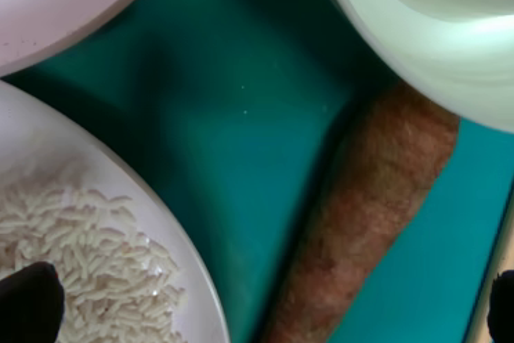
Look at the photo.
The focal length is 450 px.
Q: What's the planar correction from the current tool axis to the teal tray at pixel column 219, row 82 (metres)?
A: 0.015 m to the left; 0.030 m up.
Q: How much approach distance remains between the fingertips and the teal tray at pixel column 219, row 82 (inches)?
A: 1.8 in.
